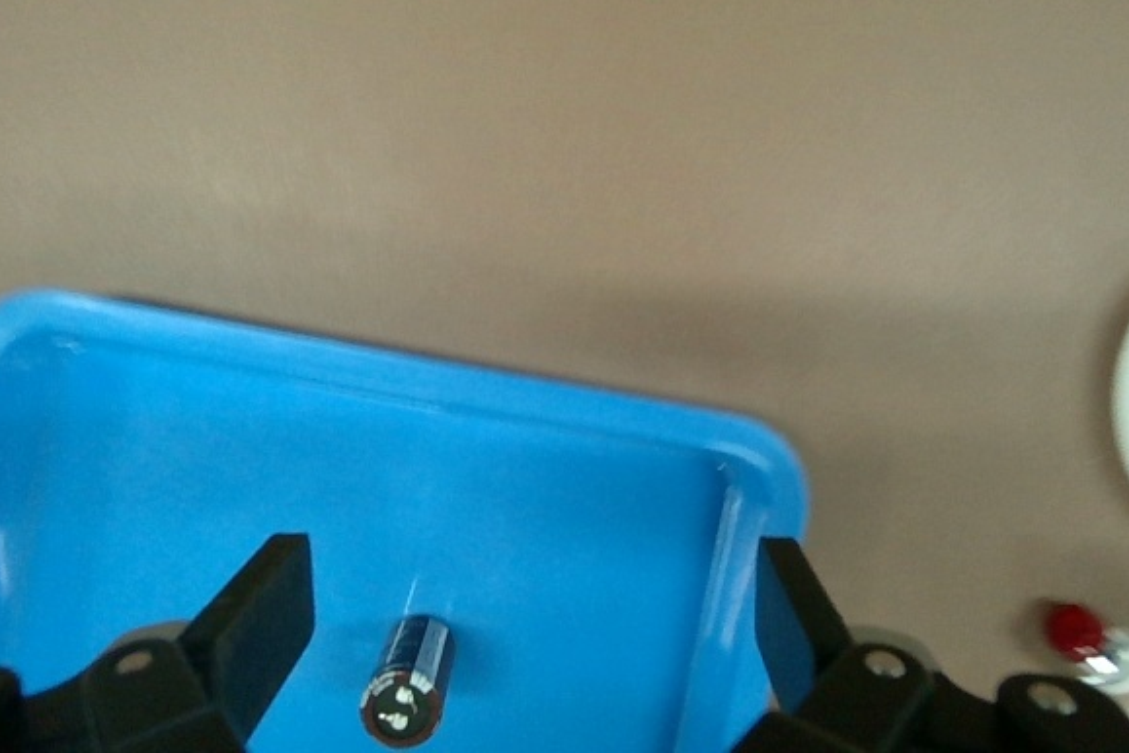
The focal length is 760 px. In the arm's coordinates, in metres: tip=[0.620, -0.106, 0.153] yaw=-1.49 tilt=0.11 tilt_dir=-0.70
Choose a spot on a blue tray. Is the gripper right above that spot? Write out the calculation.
Blue tray: pixel (535, 461)
Spot straight below the gripper: (530, 434)
Offset right in the picture ≈ 0.001 m
Offset up in the picture ≈ -0.011 m
Picture right, in the arm's axes = (cos(yaw), sin(yaw)) = (cos(-1.49), sin(-1.49)) = (0.081, -0.997)
Picture up, in the arm's axes = (-sin(yaw), cos(yaw)) = (0.997, 0.081)
Move = offset right × picture right + offset up × picture up = 0.001 × (0.081, -0.997) + (-0.011) × (0.997, 0.081) = (-0.011, -0.002) m
New position = tip + move = (0.620, -0.106) + (-0.011, -0.002) = (0.609, -0.108) m
Length of the move = √((-0.011)² + (-0.002)²) = 0.011 m
Lined up (within 0.02 m)? 0.011 < 0.02, so yes
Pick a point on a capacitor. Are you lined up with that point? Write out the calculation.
Capacitor: pixel (406, 677)
Spot straight below the gripper: (530, 434)
Offset right in the picture ≈ -0.048 m
Offset up in the picture ≈ -0.079 m
Picture right, in the arm's axes = (cos(yaw), sin(yaw)) = (cos(-1.49), sin(-1.49)) = (0.081, -0.997)
Picture up, in the arm's axes = (-sin(yaw), cos(yaw)) = (0.997, 0.081)
Move = offset right × picture right + offset up × picture up = -0.048 × (0.081, -0.997) + (-0.079) × (0.997, 0.081) = (-0.083, 0.041) m
New position = tip + move = (0.620, -0.106) + (-0.083, 0.041) = (0.537, -0.065) m
Length of the move = √((-0.083)² + 0.041²) = 0.093 m
Lined up (within 0.02 m)? 0.093 ≥ 0.02, so no
